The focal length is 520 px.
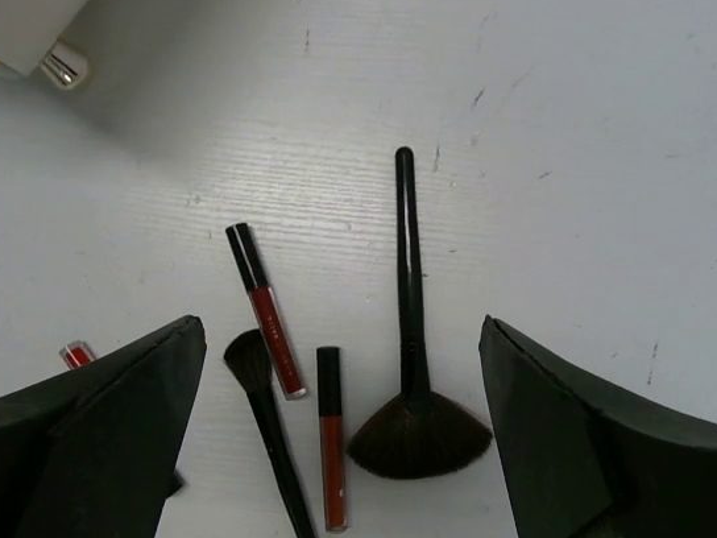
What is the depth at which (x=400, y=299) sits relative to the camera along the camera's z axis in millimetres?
297

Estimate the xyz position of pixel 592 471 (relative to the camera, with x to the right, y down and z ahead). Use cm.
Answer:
(3.6, 3.1, 7.8)

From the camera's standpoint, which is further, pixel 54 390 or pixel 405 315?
pixel 405 315

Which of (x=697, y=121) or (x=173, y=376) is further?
(x=697, y=121)

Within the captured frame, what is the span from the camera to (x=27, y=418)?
0.253ft

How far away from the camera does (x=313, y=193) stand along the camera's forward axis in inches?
11.99

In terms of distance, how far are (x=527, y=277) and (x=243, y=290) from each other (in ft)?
0.546

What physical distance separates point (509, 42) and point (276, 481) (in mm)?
293

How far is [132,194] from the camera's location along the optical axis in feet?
1.004

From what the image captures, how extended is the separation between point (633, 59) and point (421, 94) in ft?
0.424

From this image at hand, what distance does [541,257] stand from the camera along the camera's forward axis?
0.301 metres

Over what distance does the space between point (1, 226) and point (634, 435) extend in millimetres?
348

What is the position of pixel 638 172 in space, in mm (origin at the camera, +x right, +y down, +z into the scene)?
(166, -57, 303)

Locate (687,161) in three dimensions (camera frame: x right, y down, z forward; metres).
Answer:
(0.195, -0.064, 0.303)

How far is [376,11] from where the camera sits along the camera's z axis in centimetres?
30.8

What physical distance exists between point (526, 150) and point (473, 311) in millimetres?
100

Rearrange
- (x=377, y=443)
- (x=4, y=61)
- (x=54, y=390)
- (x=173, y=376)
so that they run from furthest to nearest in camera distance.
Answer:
(x=377, y=443)
(x=4, y=61)
(x=173, y=376)
(x=54, y=390)

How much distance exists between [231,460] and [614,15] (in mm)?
349

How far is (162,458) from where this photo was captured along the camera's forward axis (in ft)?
0.393

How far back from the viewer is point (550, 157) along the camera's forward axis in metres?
0.304

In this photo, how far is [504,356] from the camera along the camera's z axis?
12.6cm

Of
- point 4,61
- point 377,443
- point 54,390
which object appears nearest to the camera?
point 54,390
